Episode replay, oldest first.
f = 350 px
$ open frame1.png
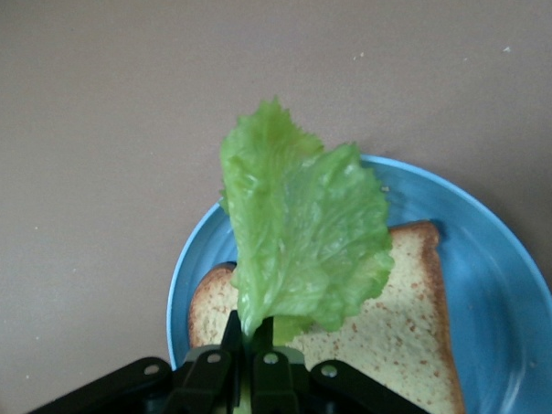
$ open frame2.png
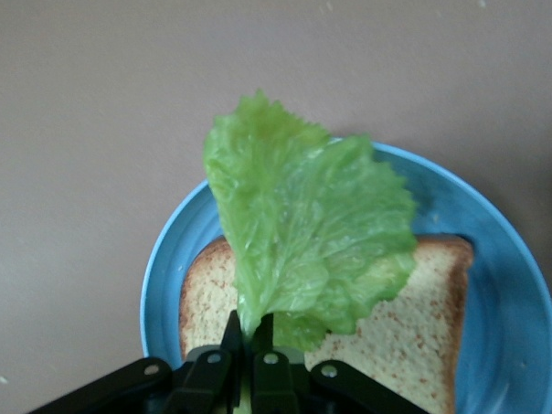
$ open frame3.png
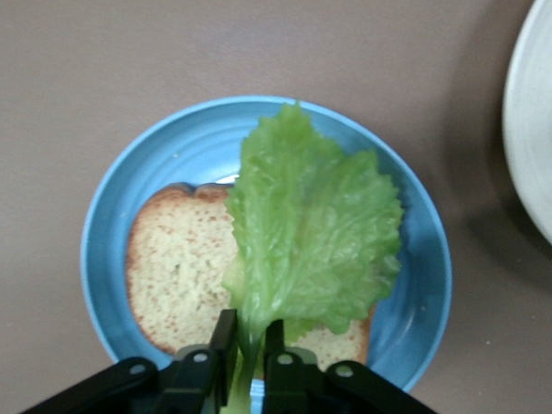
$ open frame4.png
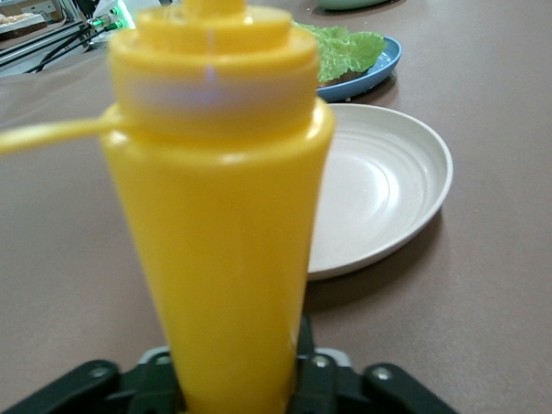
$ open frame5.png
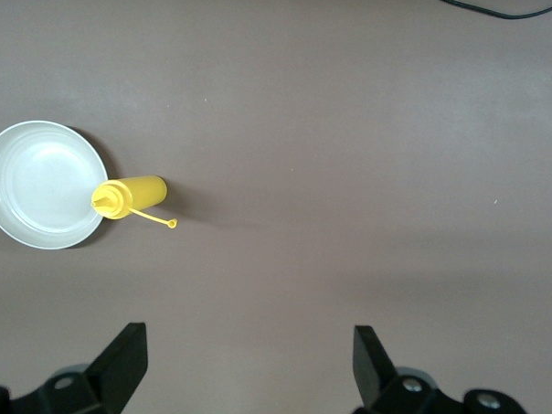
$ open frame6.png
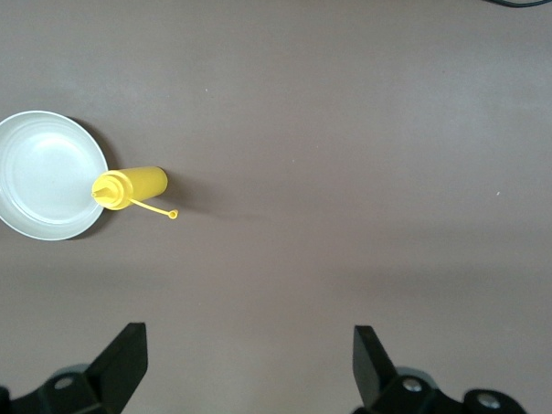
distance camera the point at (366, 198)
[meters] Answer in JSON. {"answer_m": 0.555}
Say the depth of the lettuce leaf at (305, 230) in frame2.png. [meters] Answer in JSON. {"answer_m": 0.137}
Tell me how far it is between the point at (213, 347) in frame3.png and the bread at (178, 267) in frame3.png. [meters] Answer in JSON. {"answer_m": 0.067}
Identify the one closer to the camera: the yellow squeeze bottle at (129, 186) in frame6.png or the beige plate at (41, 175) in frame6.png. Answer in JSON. {"answer": "yellow squeeze bottle"}
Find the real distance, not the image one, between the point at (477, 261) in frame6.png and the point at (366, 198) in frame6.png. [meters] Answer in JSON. {"answer_m": 0.213}
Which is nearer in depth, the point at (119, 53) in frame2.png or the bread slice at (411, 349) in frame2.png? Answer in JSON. {"answer": "bread slice at (411, 349) in frame2.png"}
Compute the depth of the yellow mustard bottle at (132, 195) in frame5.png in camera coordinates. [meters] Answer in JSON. {"answer_m": 0.433}
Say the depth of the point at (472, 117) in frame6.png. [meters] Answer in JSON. {"answer_m": 0.532}
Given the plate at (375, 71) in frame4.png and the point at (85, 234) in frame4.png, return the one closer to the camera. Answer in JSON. {"answer": "point at (85, 234) in frame4.png"}
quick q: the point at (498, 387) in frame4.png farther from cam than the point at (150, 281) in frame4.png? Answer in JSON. {"answer": true}
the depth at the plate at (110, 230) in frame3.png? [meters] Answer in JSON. {"answer_m": 0.204}
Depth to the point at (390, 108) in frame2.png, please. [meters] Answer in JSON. {"answer_m": 0.180}
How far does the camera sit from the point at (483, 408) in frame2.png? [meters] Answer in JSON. {"answer_m": 0.172}
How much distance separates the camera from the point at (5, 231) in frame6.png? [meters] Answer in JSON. {"answer_m": 0.575}
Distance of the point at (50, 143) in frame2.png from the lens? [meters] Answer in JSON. {"answer_m": 0.235}
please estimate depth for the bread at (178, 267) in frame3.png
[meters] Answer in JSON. {"answer_m": 0.185}
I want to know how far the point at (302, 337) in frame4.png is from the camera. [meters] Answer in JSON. {"answer_m": 0.138}
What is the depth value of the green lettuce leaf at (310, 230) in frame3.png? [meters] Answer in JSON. {"answer_m": 0.143}
